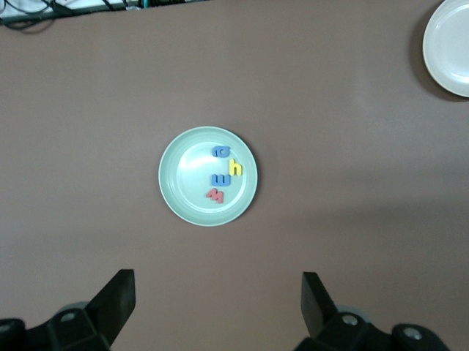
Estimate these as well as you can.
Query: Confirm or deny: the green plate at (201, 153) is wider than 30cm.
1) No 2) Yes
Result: 1) No
